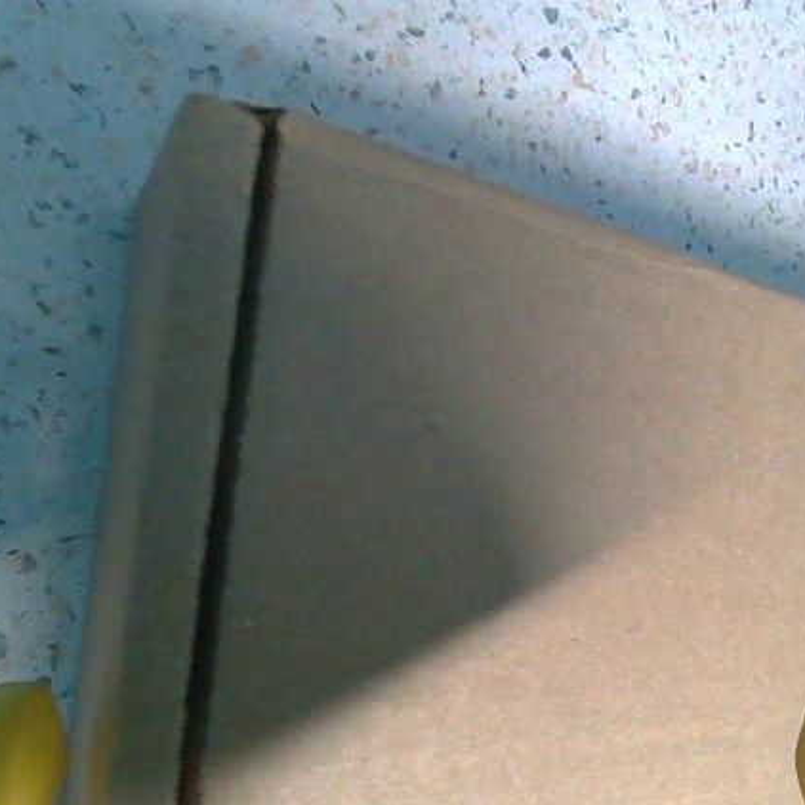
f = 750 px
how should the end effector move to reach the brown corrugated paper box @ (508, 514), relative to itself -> Right 0.011 metres, then up 0.019 metres, then forward 0.021 metres
